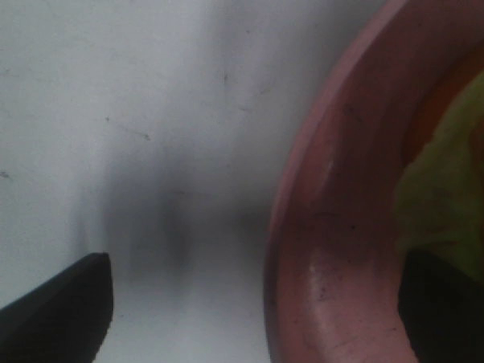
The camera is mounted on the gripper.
Input: What is the lateral distance, with direction, from the gripper tips to the sandwich at column 450, row 184? Roughly is fine. Tell me briefly.
Output: Roughly 2 inches right.
Input: whats the distance gripper tips -> the pink plate at column 321, row 241
Roughly is fine. Tell me briefly.
Output: 1 inch away.
Input: camera to the sandwich at column 450, row 184 distance pls
Roughly is fine. Tell me briefly.
Output: It's 4 inches away.
Input: In this wrist-cam shot, should you move up or down to point straight at the sandwich at column 450, row 184? Tell me briefly.
Output: Up in the wrist-cam view.
